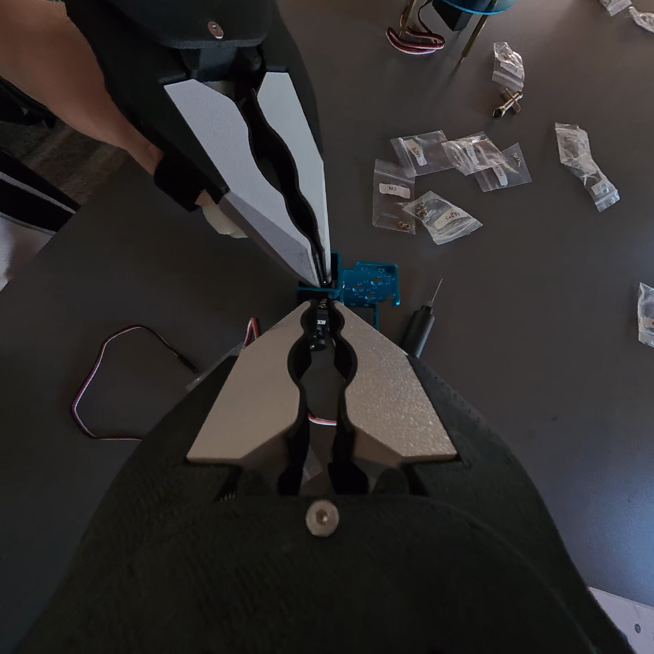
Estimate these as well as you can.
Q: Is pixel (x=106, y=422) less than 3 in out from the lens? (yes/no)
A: no
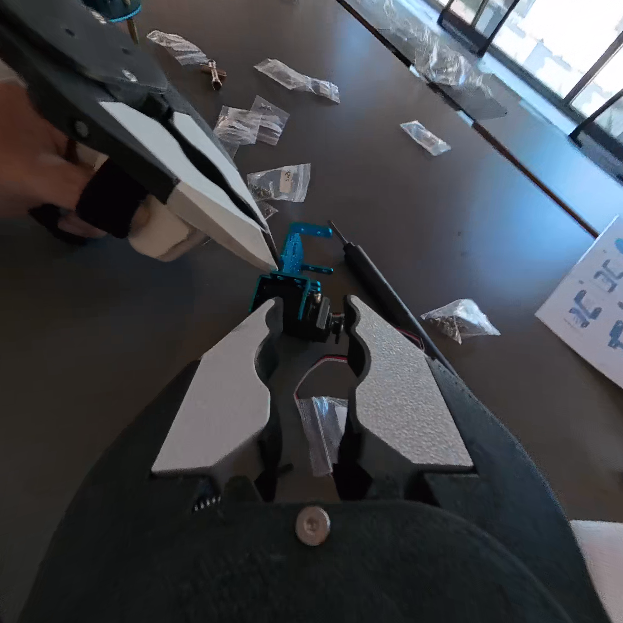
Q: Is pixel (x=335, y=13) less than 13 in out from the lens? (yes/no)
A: no
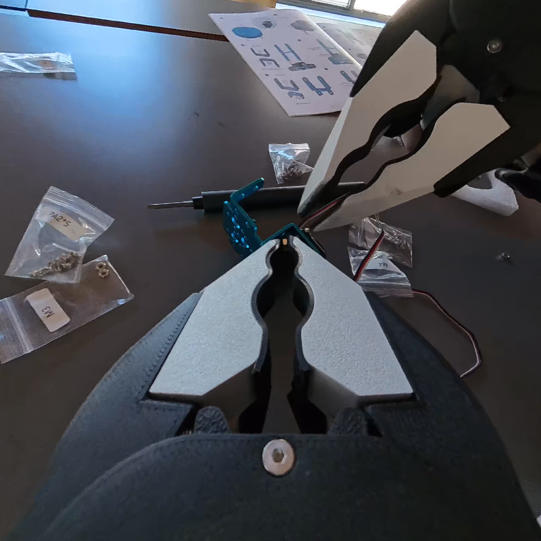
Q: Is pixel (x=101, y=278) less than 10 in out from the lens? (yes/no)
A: yes
